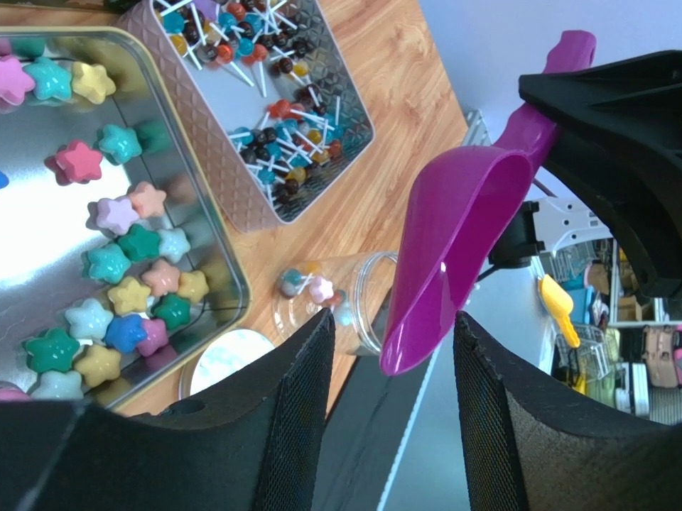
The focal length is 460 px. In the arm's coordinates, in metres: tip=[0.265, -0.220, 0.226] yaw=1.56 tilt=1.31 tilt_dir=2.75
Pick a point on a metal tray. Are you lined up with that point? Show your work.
Metal tray: pixel (11, 281)
Where the gripper would land if it went straight down: (102, 337)
Offset right in the image ≈ -0.045 m
Offset up in the image ≈ 0.027 m
Image right, in the arm's axes = (cos(yaw), sin(yaw)) = (cos(1.56), sin(1.56)) = (0.011, 1.000)
Image up, in the arm's axes = (-sin(yaw), cos(yaw)) = (-1.000, 0.011)
Move = offset right × image right + offset up × image up = -0.045 × (0.011, 1.000) + 0.027 × (-1.000, 0.011) = (-0.027, -0.045) m
Target = tip + move = (0.265, -0.220) + (-0.027, -0.045) = (0.238, -0.265) m
Length of the move = √((-0.027)² + (-0.045)²) = 0.052 m
Lined up (within 0.02 m)? 0.052 ≥ 0.02, so no
